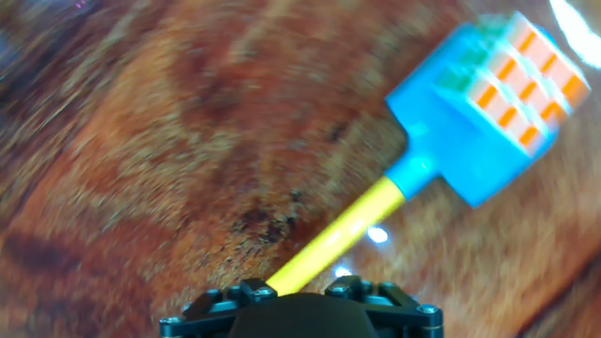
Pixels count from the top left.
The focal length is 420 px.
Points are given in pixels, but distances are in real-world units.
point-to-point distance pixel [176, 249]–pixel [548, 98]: 26.4 cm
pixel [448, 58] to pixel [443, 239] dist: 13.4 cm
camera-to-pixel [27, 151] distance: 29.7 cm
